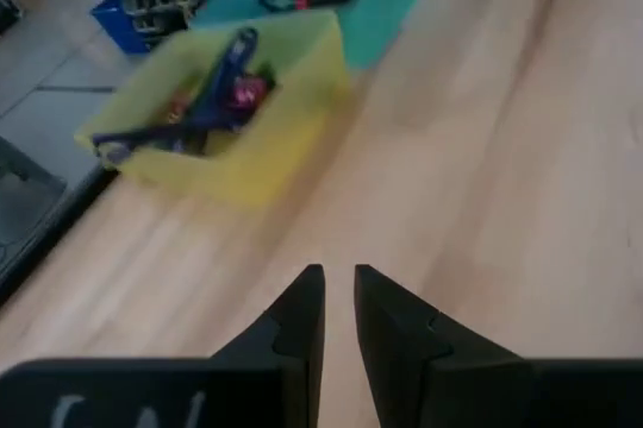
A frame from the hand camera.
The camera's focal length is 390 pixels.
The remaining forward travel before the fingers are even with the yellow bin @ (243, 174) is 18.8 centimeters.
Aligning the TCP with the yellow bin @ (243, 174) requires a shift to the left.
